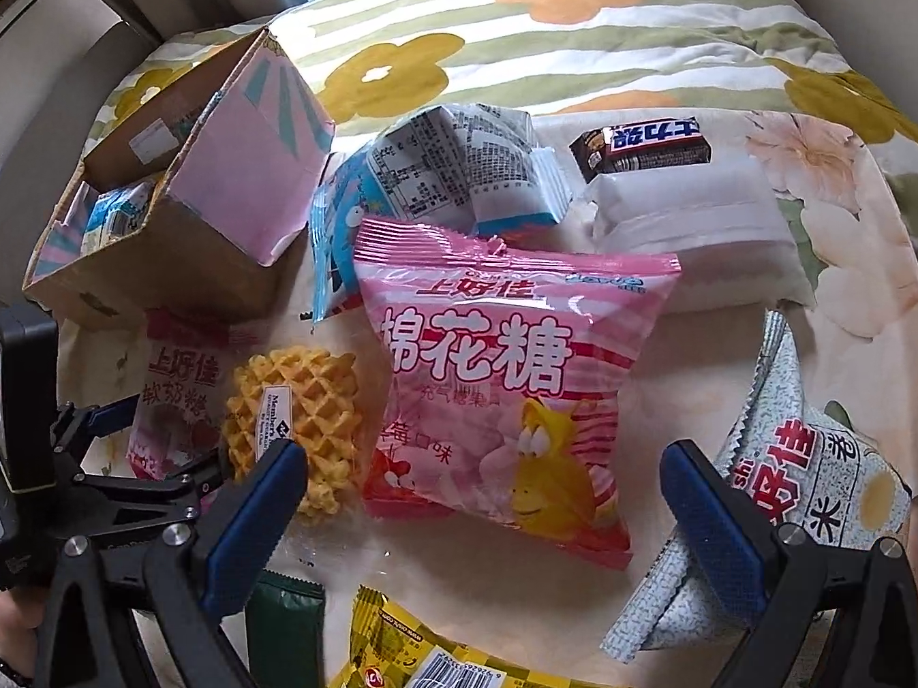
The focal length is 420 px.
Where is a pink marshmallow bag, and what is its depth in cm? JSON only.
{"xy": [500, 392], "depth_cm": 11.6}
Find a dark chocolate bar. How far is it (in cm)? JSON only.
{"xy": [644, 146], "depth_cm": 18.9}
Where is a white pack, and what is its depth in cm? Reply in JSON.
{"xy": [692, 220], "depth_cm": 15.2}
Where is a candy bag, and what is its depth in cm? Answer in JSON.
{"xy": [174, 397], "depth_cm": 20.0}
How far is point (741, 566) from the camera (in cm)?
6.2
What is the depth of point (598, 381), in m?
0.115
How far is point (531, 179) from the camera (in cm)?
15.2
